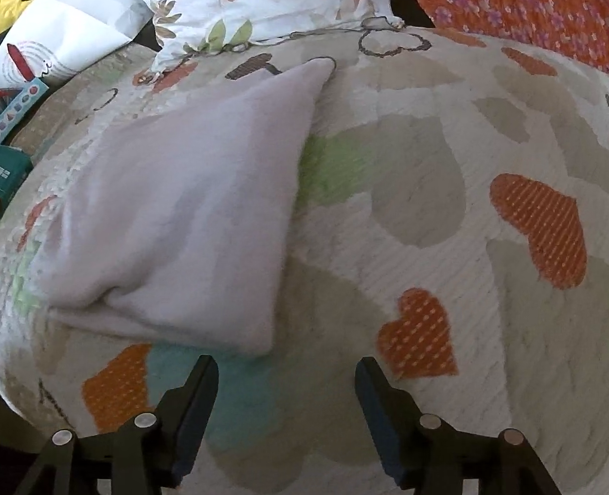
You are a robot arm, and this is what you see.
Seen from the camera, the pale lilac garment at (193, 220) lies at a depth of 5.7 inches.
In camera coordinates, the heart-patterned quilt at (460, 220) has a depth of 6.3 inches.
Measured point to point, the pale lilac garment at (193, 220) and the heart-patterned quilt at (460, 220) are 5.9 inches apart.
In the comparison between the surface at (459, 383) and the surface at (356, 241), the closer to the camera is the surface at (459, 383).
